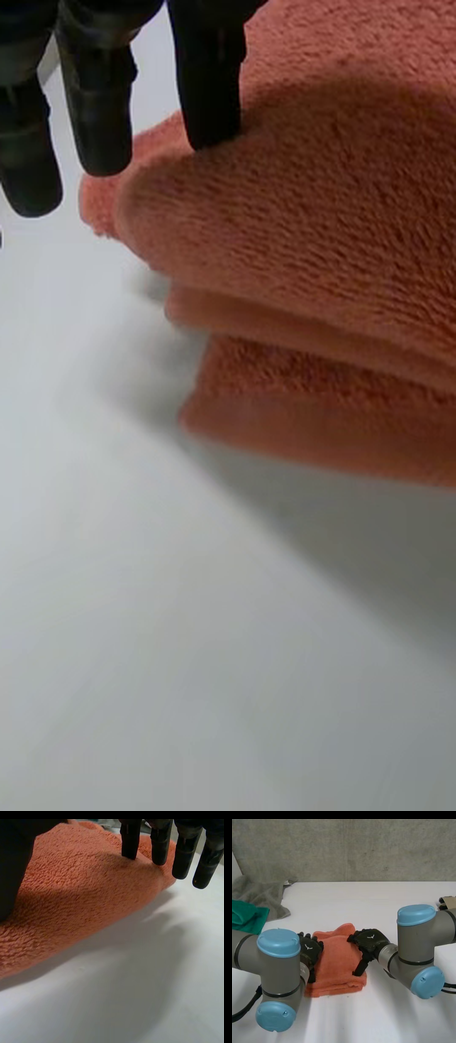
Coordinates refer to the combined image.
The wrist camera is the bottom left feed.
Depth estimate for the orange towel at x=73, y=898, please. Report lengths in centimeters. Roughly 12.7 centimeters.
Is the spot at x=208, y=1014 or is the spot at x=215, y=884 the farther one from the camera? The spot at x=215, y=884.
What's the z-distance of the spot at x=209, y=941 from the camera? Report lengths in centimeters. Roughly 18.5 centimeters.
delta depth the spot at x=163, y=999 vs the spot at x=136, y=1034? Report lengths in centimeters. Roughly 2.0 centimeters.
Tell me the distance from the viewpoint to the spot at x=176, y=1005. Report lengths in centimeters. Roughly 11.8 centimeters.
